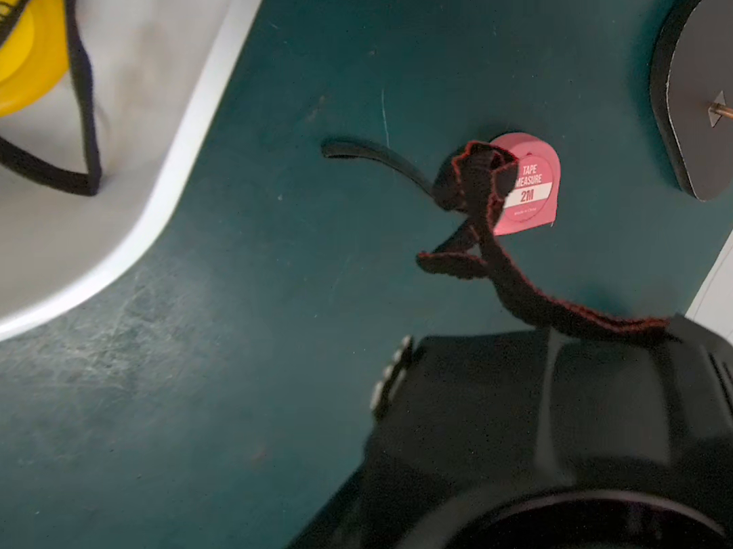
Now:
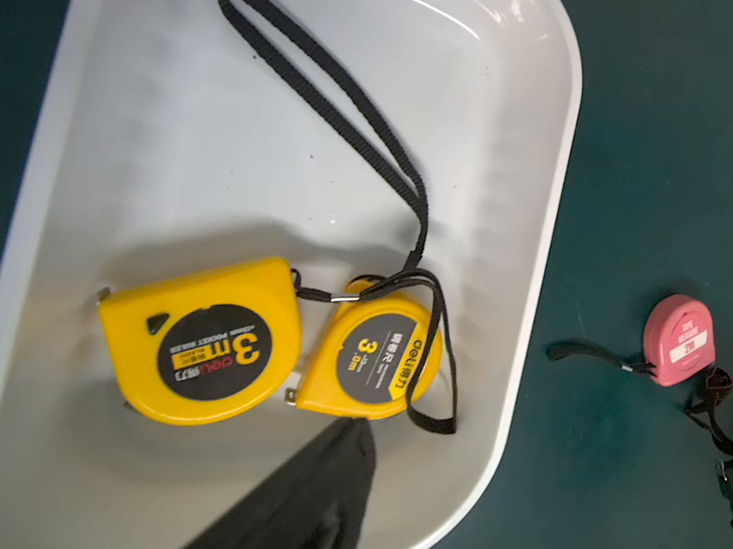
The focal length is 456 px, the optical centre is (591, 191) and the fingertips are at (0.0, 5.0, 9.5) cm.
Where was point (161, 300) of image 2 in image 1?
out of view
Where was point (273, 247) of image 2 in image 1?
out of view
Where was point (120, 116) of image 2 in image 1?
out of view
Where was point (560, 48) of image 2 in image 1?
out of view
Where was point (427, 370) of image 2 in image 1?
[16, 63]
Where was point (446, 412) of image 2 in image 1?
[77, 162]
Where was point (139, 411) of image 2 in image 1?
out of view
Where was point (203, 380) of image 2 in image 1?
out of view
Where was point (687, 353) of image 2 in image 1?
[522, 202]
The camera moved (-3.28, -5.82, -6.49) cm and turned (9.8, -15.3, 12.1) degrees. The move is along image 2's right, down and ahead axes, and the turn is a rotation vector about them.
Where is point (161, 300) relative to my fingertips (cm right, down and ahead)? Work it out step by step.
Same point in image 1: out of view, so can't triangulate
Depth by eye: about 16.6 cm
Right of the camera: about -15.7 cm
Down from the camera: about 3.8 cm
Offset = (right, down, depth) - fingertips = (-15.7, 3.8, 16.6) - (0.0, 5.0, 9.5) = (-15.7, -1.2, 7.1) cm
Would closing now pinch that exact spot? no
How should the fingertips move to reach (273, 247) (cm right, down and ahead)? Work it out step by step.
Same point in image 1: out of view, so can't triangulate
Depth by eye: about 20.3 cm
Right of the camera = (x - centre x) * depth / focal length = (273 - 591) * 20.3 / 456 = -14.2 cm
Down from the camera = (y - centre y) * depth / focal length = (247 - 191) * 20.3 / 456 = 2.5 cm
Offset = (right, down, depth) - fingertips = (-14.2, 2.5, 20.3) - (0.0, 5.0, 9.5) = (-14.2, -2.5, 10.8) cm
Would closing now pinch that exact spot? no
